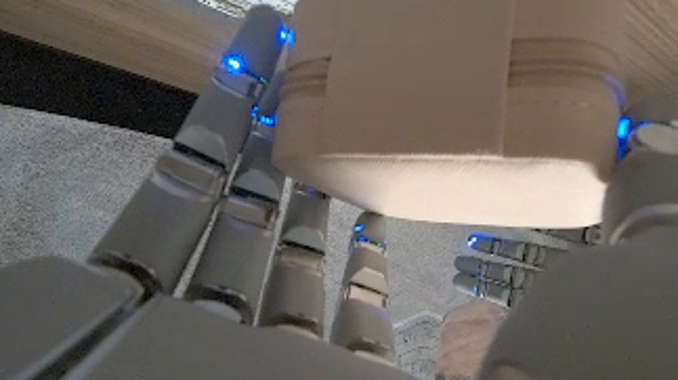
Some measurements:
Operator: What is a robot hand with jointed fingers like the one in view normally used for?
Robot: It's normally used for grasping and handling objects.
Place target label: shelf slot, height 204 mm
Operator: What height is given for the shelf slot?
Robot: The shelf slot height is 204 mm.
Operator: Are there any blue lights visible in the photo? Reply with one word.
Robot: Yes
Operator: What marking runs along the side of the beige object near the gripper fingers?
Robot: Horizontal grooves or ridges
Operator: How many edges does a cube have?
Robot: 12 edges
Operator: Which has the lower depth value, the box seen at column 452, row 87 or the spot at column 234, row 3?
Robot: the box seen at column 452, row 87
